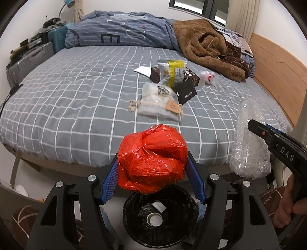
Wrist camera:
Of the two, the bed seen at x=77, y=108 and the brown box seen at x=155, y=74, the farther is the brown box.
The real width of the crumpled red plastic bag seen at x=151, y=159 is roughly 6.2 cm.
A straight line from the bed seen at x=77, y=108 to the brown box seen at x=155, y=74 would be 25.5 cm long.
